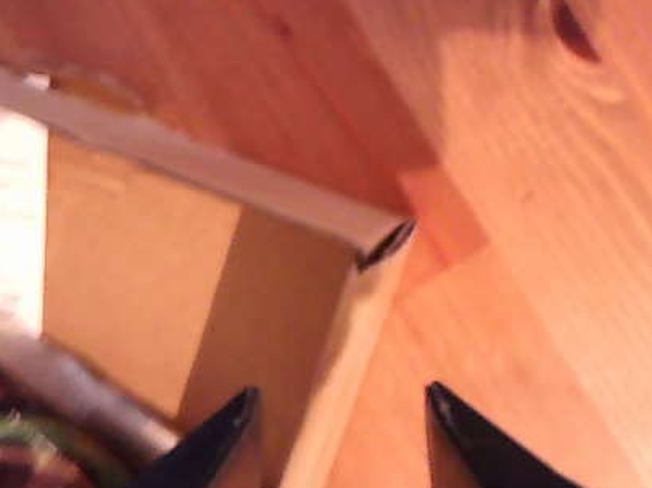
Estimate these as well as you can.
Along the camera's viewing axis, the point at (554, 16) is 6.9 inches out.
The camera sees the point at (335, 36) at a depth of 7.4 inches.
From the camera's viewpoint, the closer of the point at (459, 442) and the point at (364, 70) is the point at (459, 442).
